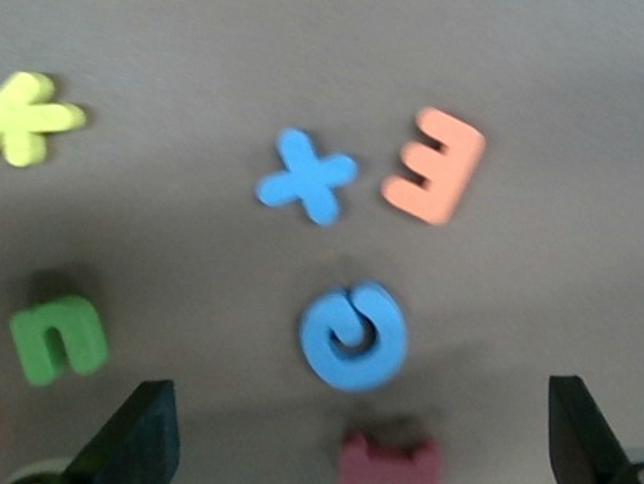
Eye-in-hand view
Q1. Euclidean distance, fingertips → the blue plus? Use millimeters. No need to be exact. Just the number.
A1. 63

